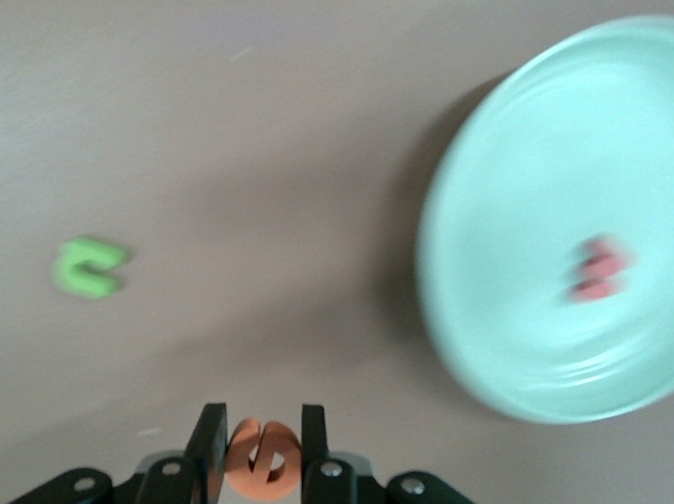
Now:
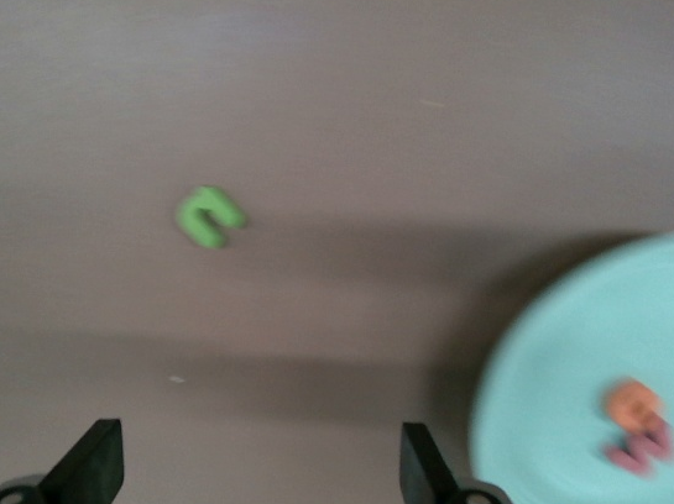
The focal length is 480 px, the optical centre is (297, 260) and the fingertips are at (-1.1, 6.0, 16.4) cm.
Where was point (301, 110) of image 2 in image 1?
[123, 123]
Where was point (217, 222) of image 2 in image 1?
[100, 268]
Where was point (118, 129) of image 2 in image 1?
out of view
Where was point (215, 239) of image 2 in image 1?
[107, 284]
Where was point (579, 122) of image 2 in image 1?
[390, 3]
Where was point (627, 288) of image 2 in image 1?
[509, 137]
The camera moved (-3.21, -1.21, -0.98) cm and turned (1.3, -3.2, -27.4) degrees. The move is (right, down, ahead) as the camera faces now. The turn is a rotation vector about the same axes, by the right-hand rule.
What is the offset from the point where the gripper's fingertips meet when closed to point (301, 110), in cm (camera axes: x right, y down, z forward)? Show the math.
Match in image 1: (123, 123)
Lens distortion: small
Corrected for the turn = (123, 123) rotated by (-1.3, 3.2, 27.4) degrees = (231, 79)
Disparity in x = 231 - 301 = -70 px
Pixels from centre = 231 - 297 = -66 px
Depth = (focal length · move right - pixels from centre · move ahead) / disparity = (480 · (-3.21) - (-66) · (-0.98)) / (-70) = (-1540.8 - 64.68) / (-70) = -1605.48 / (-70) = 22.9 cm
Right of the camera = (x - centre x) · depth / focal length = (301 - 297) · 22.9 / 480 = 0.2 cm
Down from the camera = (y - centre y) · depth / focal length = (110 - 260) · 22.9 / 480 = -7.2 cm
Offset = (right, down, depth) - fingertips = (0.2, -7.2, 22.9) - (-1.1, 6.0, 16.4) = (1.3, -13.2, 6.5) cm
If I closed now, would that point be between the fingertips? no
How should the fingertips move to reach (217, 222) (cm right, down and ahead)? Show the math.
Match in image 1: (100, 268)
Lens distortion: small
Corrected for the turn = (100, 268) rotated by (-1.3, 3.2, 27.4) degrees = (145, 195)
Disparity in x = 145 - 217 = -72 px
Pixels from centre = 145 - 297 = -152 px
Depth = (focal length · move right - pixels from centre · move ahead) / disparity = (480 · (-3.21) - (-152) · (-0.98)) / (-72) = (-1540.8 - 148.96) / (-72) = -1689.76 / (-72) = 23.5 cm
Right of the camera = (x - centre x) · depth / focal length = (217 - 297) · 23.5 / 480 = -3.9 cm
Down from the camera = (y - centre y) · depth / focal length = (222 - 260) · 23.5 / 480 = -1.9 cm
Offset = (right, down, depth) - fingertips = (-3.9, -1.9, 23.5) - (-1.1, 6.0, 16.4) = (-2.8, -7.9, 7.1) cm
If I closed now, would that point be between the fingertips? no
